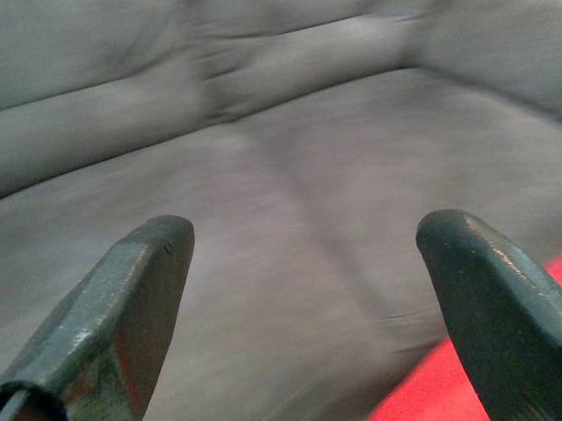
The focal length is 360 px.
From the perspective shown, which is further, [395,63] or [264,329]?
[395,63]

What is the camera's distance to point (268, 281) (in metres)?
0.411

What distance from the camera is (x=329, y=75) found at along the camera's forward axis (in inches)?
32.23

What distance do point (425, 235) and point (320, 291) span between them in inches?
12.79

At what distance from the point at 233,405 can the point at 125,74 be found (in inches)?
21.99

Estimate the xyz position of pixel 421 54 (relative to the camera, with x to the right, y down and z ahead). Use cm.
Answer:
(34.4, -38.6, 87.0)

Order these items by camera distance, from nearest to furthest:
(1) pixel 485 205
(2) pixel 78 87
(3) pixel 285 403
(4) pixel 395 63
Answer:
(3) pixel 285 403, (1) pixel 485 205, (2) pixel 78 87, (4) pixel 395 63

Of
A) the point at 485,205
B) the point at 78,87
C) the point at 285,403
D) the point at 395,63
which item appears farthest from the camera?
the point at 395,63

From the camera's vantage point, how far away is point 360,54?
0.824 metres

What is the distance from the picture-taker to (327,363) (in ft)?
1.278

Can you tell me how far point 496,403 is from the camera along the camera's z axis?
6.8 cm

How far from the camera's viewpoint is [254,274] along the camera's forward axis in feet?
1.360

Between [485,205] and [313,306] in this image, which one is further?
[485,205]

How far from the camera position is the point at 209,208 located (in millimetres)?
493

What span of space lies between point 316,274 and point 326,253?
1.31 inches

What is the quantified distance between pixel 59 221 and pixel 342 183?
0.422m

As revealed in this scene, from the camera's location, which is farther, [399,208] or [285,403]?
[399,208]

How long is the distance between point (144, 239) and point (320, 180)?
47.1 centimetres

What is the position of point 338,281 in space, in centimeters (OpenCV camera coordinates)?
(6.6, 8.5, 42.1)

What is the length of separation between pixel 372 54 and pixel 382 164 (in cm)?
41.8

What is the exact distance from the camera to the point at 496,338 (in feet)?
0.220

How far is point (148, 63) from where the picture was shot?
632 mm

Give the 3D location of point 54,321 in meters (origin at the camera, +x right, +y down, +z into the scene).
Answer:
(-0.037, 0.018, 0.058)
